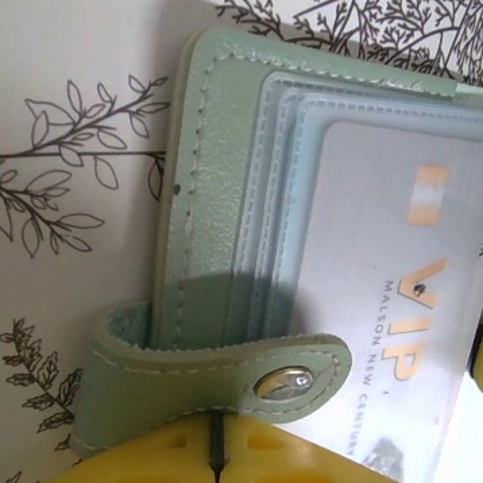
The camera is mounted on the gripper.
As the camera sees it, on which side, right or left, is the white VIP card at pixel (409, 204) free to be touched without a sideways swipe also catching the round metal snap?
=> Right.
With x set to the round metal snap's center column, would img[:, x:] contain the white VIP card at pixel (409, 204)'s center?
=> Yes.
